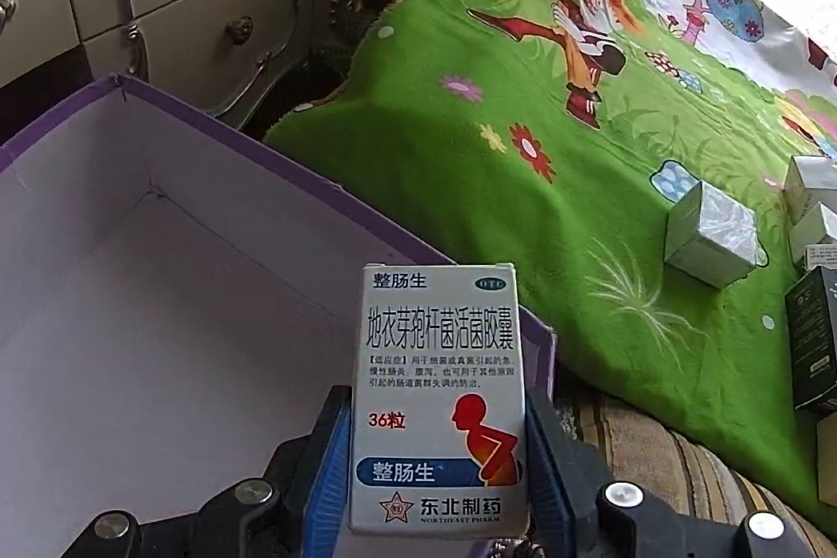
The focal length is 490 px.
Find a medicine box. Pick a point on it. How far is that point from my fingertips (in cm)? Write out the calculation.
Where the fingertips would meet: at (434, 397), depth ≈ 13.1 cm
Medicine box: at (435, 397), depth ≈ 10.9 cm
Ahead = object depth − fingertip depth = 10.9 − 13.1 = -2.2 cm
Right of the fingertips ≈ 0.0 cm
Down from the fingertips ≈ -0.6 cm
Total distance = √(ahead² + right² + down²) = √((-2.2)² + 0.0² + (-0.6)²) = 2.3 cm
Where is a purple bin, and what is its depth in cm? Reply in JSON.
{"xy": [43, 308], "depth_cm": 26.1}
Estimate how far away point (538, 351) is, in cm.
20.8
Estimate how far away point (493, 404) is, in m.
0.109
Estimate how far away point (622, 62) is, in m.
0.379
